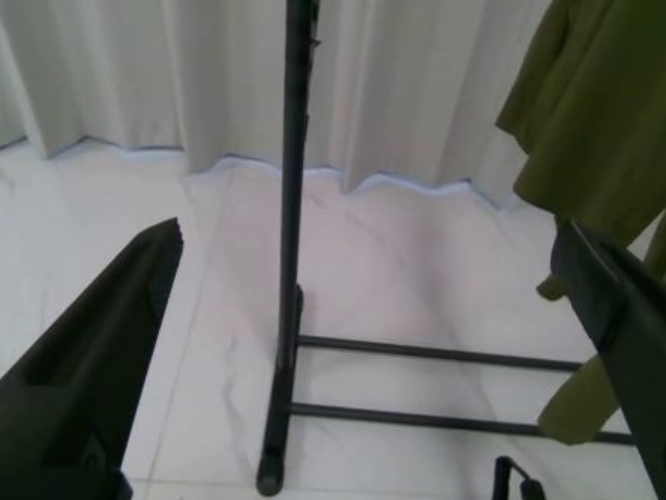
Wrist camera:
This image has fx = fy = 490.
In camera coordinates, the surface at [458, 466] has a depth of 31.7 inches.
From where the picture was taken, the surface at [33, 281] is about 38.5 inches away.
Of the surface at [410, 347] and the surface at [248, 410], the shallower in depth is the surface at [248, 410].
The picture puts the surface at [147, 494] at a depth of 28.2 inches.
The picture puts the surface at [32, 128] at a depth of 46.8 inches.
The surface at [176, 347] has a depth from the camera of 35.6 inches.
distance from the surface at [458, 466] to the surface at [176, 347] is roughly 21.1 inches
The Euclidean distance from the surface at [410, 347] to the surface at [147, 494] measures 20.4 inches.
